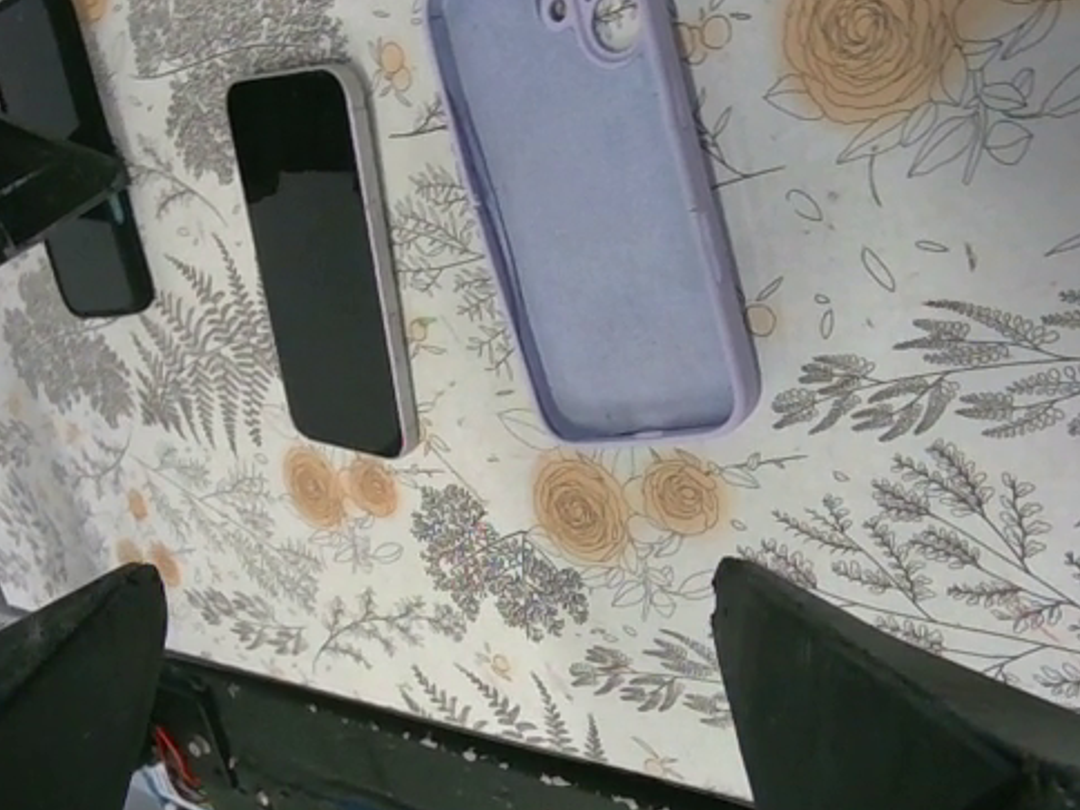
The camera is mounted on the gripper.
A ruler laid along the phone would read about 14.6 centimetres.
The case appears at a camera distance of 28.2 centimetres.
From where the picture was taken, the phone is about 36.7 centimetres away.
